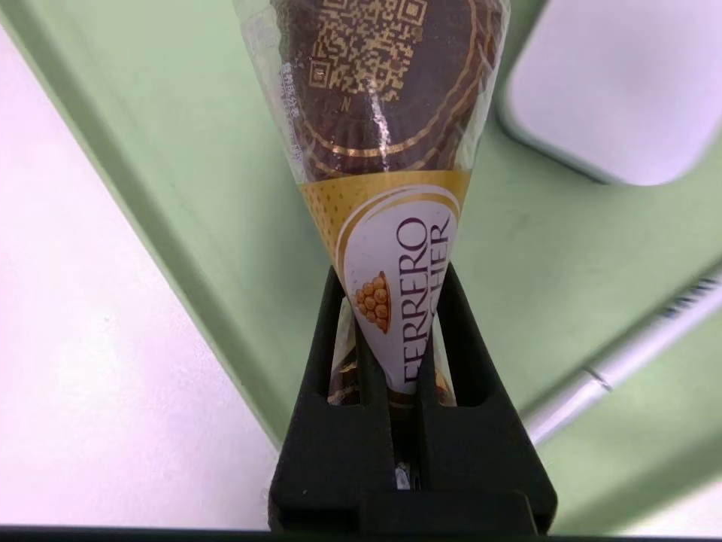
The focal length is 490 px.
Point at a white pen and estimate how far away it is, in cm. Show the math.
Position in the image: (684, 309)
Edge pixels: (660, 303), (683, 335)
Size in the image = sqrt((683 - 660)**2 + (335 - 303)**2) = 39 px
Real size ~ 1.3 cm
Distance from the camera = focal length * real size / size in the image = 490 * 1.3 / 39 = 16.3 cm
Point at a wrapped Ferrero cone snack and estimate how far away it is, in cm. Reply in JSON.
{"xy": [382, 151], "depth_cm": 6.8}
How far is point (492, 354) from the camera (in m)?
0.174
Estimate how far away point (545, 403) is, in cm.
17.2
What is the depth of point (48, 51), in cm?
17.4
